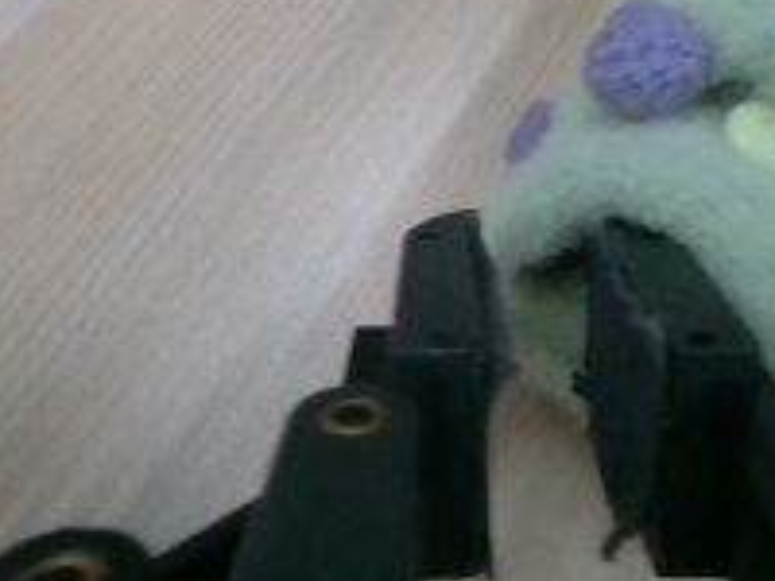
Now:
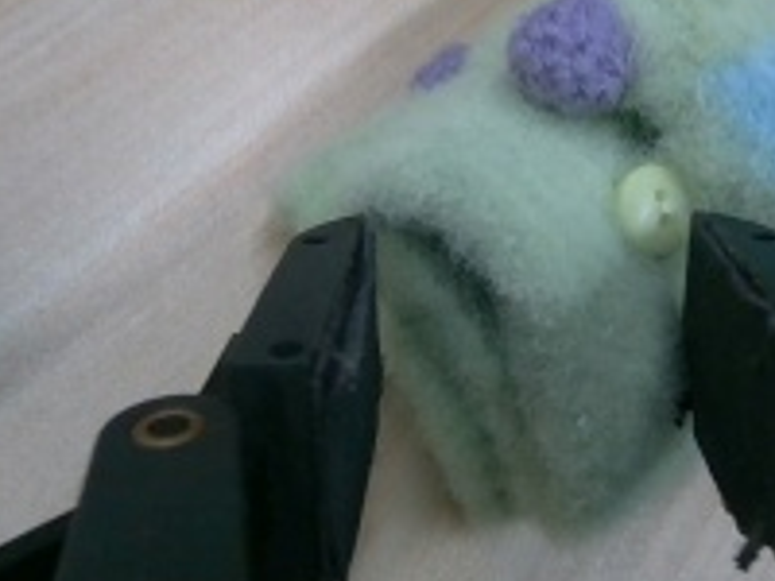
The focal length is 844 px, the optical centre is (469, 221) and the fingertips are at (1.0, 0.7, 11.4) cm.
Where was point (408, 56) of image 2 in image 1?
[488, 128]
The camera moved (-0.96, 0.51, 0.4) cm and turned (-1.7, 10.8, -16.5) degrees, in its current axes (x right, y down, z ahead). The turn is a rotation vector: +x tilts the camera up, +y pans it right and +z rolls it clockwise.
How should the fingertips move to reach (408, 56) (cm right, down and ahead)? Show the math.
In image 1: (488, 128)
Lens distortion: small
Corrected for the turn = (488, 128) rotated by (1.7, -10.8, 16.5) degrees = (359, 88)
Parallax in x = 359 - 408 = -49 px
Pixels from centre = 359 - 469 = -110 px
Depth = (focal length * move right - pixels from centre * move ahead) / parallax = (844 * (-0.96) - (-110) * 0.4) / (-49) = (-810.24 - (-44)) / (-49) = -766.24 / (-49) = 15.6 cm
Right of the camera = (x - centre x) * depth / focal length = (408 - 469) * 15.6 / 844 = -1.1 cm
Down from the camera = (y - centre y) * depth / focal length = (56 - 221) * 15.6 / 844 = -3.0 cm
Offset = (right, down, depth) - fingertips = (-1.1, -3.0, 15.6) - (1.0, 0.7, 11.4) = (-2.1, -3.7, 4.2) cm
Would closing now pinch that exact spot? no
